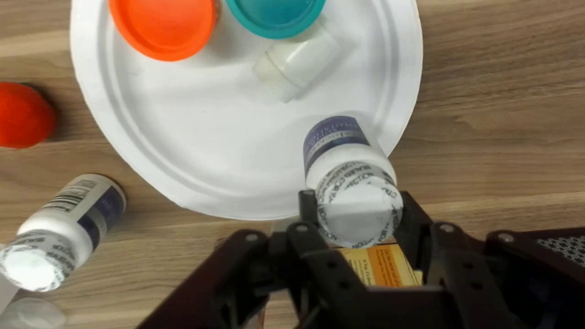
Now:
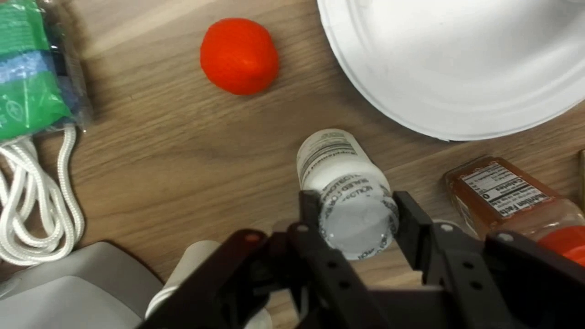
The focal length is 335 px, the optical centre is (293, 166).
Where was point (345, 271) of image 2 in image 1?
on the gripper
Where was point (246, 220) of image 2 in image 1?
hidden
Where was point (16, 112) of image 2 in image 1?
out of view
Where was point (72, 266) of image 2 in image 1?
out of view
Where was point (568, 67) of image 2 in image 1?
hidden
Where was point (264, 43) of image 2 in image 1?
[19, 117]
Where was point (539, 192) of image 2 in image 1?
hidden
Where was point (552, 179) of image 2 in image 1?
hidden
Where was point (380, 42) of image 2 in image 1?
[156, 128]
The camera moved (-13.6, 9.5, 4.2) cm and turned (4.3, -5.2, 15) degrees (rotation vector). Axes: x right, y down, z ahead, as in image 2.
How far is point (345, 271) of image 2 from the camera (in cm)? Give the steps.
In image 1: it moves with the camera, so can't triangulate
Estimated depth ≈ 9.4 cm
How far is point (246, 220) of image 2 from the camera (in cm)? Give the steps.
In image 1: hidden, so can't triangulate
Estimated depth ≈ 27.0 cm
